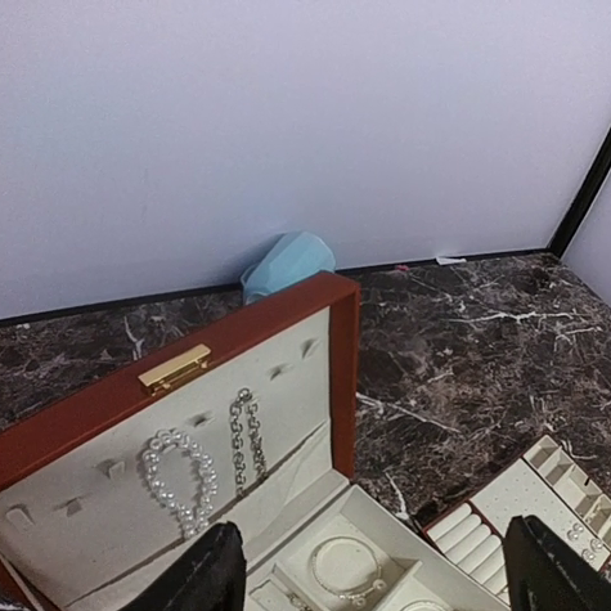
Along the approach vector, what's the offset from the TCP to the case @ (72, 530)? Give it in cm.
3.5 centimeters.
does the gripper need to shift right to line up with the case @ (72, 530)
Write 1 for yes and 0 for no.
0
Looking at the wrist camera feed, what's the up/down separation between the case @ (72, 530) and the gripper's pointing line? Give it in cm.
Down 6.6 centimeters.
